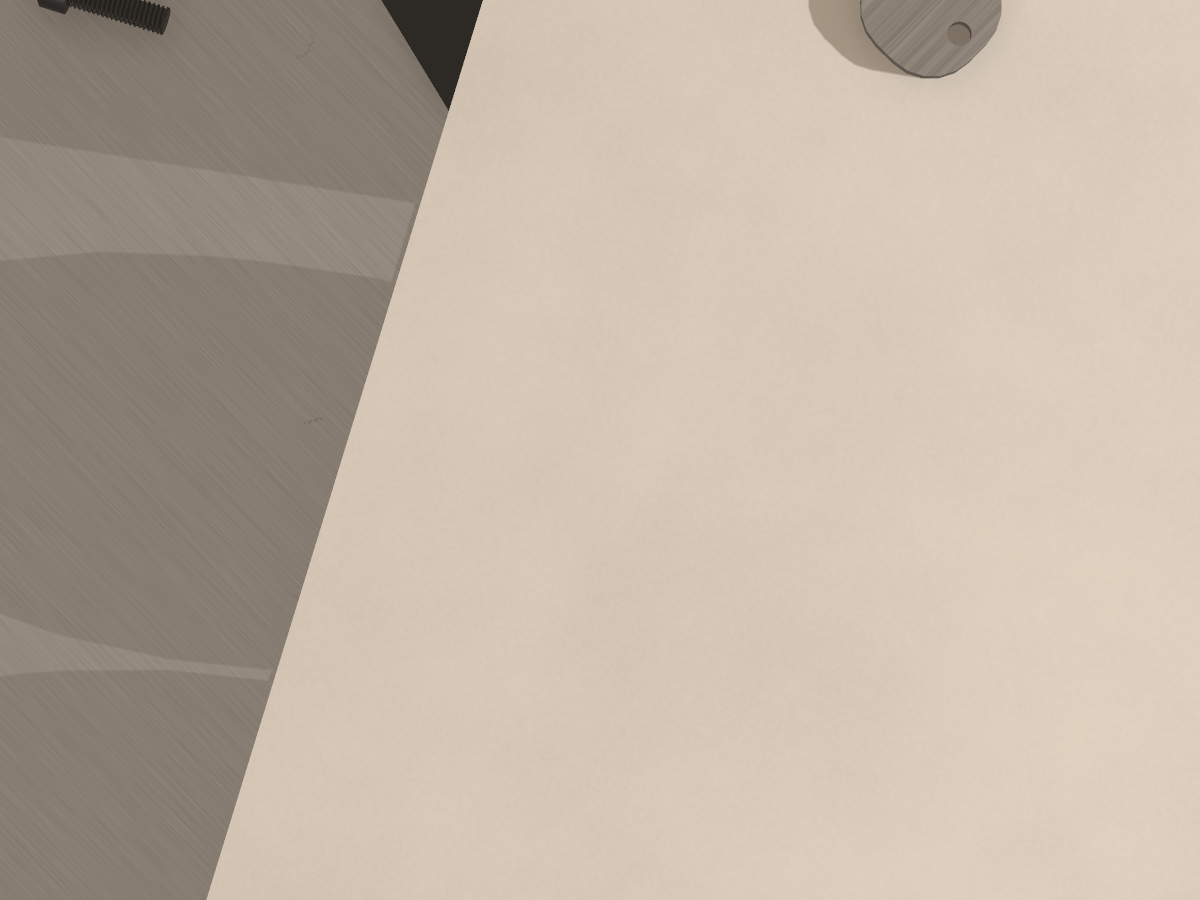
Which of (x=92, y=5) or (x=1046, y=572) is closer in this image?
(x=1046, y=572)

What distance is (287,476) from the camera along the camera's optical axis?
942 millimetres

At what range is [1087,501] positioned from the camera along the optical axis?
0.77m

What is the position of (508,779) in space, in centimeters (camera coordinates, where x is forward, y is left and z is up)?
(76.9, 1.5, -5.4)

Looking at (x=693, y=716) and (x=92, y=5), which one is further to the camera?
(x=92, y=5)

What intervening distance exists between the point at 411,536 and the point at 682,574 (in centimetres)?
4.5

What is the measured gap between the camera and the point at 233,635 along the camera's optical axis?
0.94 metres

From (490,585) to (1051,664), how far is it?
0.302 feet

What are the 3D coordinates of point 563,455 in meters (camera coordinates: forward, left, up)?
(0.772, 0.006, -0.001)

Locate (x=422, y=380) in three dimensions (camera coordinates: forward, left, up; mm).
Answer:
(773, 29, 11)

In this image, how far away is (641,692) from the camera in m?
0.77

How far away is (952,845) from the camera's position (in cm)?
76.8

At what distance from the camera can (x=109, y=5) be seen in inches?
37.03

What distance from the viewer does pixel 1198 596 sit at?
0.77 m

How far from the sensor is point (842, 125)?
2.545 ft

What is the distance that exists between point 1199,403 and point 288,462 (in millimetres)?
233

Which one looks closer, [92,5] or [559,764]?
[559,764]

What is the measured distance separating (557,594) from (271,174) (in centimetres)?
20.0

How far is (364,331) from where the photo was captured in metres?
0.94

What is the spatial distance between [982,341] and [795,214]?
0.04 metres

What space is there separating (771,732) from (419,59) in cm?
22.4
